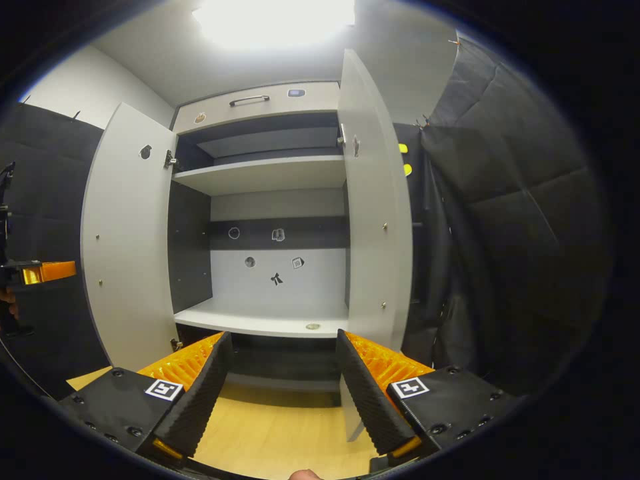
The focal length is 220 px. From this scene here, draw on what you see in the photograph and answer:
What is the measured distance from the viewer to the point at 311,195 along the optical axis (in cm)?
79.9

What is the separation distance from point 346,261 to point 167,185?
65.8 centimetres

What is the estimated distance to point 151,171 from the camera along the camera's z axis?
15.55 inches

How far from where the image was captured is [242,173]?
20.39 inches

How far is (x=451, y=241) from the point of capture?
944mm

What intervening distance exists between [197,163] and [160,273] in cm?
43.9

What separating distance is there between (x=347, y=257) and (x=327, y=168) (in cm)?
38.8

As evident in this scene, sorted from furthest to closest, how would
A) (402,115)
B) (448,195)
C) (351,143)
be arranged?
(402,115) → (448,195) → (351,143)

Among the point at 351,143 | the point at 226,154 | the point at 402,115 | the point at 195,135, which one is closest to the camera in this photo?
the point at 351,143

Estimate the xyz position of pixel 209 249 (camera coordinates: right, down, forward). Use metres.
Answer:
(-0.438, 0.043, 0.779)

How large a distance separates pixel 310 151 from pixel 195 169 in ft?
1.394

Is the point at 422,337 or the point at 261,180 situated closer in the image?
the point at 261,180

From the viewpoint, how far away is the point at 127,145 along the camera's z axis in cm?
29.4

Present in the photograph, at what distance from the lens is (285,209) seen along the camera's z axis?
2.627 ft

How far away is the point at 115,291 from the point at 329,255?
2.268ft

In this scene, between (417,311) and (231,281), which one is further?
(417,311)

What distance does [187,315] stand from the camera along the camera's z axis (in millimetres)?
500

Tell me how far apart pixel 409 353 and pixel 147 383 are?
1.247 meters

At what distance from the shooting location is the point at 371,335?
27.0cm

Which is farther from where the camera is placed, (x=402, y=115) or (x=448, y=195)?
(x=402, y=115)

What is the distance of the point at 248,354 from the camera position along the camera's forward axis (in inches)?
25.09

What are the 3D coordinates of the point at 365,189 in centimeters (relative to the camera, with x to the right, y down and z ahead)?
(7.2, -8.8, 32.3)

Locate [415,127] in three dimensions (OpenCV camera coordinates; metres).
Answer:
(0.641, -0.794, 1.096)
